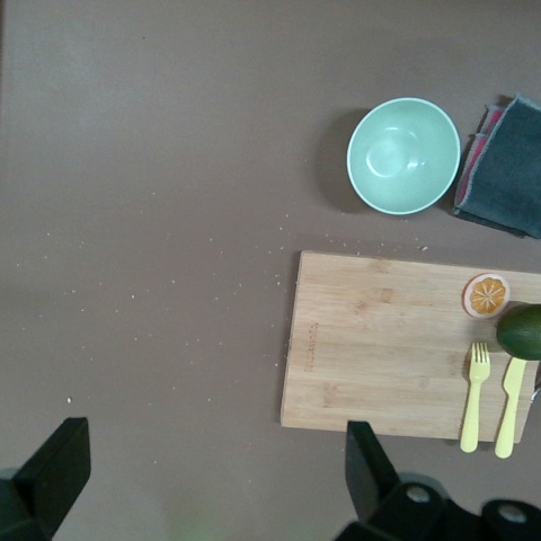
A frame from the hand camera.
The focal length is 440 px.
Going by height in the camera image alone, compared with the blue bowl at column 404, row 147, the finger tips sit lower.
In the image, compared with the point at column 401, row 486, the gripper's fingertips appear higher.
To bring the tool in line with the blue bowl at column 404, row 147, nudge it right.
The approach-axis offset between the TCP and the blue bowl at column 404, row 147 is 344 mm.
